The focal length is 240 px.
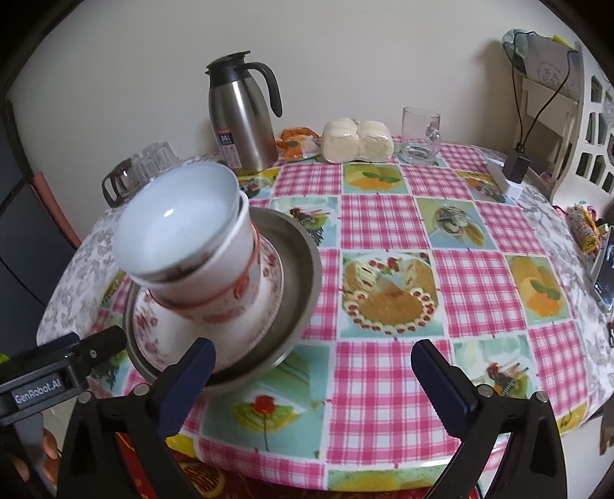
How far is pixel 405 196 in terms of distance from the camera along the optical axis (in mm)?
360

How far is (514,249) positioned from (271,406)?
39.3 centimetres

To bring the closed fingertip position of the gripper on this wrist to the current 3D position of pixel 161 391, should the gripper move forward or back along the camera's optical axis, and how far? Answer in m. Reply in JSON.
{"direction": "back", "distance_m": 0.067}

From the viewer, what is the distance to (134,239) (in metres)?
0.155

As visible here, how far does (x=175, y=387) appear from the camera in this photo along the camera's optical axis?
0.067 meters

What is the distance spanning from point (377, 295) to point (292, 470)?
0.202 metres

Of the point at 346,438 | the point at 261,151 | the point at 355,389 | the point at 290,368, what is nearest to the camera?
the point at 346,438

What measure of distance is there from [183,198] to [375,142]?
372 millimetres

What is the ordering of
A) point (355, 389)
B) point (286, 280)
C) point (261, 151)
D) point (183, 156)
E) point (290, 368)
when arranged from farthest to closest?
point (183, 156)
point (261, 151)
point (286, 280)
point (290, 368)
point (355, 389)

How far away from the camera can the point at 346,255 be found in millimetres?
297

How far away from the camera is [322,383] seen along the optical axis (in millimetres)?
205

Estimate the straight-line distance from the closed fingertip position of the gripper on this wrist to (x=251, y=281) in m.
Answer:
0.084

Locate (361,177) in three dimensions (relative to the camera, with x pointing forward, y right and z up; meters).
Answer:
(0.402, 0.091, 0.170)

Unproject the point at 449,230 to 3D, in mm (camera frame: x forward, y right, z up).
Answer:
(304, 204, 59)

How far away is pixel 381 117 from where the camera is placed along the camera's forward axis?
0.520 metres

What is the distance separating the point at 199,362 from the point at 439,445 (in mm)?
208

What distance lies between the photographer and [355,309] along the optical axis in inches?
9.85

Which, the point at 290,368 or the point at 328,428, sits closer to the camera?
the point at 328,428

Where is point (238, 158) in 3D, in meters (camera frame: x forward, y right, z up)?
(0.442, -0.153, 0.236)

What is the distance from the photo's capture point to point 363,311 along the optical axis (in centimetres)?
24.8

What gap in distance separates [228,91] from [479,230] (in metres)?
0.509

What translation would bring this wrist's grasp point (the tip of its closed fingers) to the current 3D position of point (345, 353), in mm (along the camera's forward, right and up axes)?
(92, 32, -45)

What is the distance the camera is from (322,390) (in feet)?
0.658

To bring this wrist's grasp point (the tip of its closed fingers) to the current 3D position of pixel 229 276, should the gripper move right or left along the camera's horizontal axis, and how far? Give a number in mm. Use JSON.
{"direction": "left", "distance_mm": 59}

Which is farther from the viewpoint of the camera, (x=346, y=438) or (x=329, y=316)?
(x=329, y=316)

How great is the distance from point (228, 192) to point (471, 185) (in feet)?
1.446

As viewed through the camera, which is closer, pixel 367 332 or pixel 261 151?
pixel 367 332
